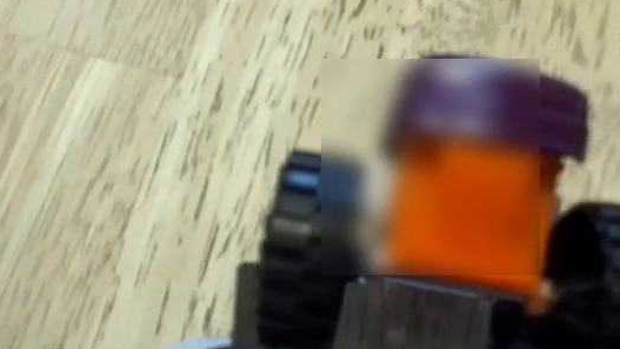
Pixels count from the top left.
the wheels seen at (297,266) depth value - 12 cm
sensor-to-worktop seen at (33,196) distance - 19 cm
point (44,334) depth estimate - 18 cm
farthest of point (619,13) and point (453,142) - point (619,13)
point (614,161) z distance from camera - 17 cm
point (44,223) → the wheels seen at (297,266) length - 9 cm
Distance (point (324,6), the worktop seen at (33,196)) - 8 cm
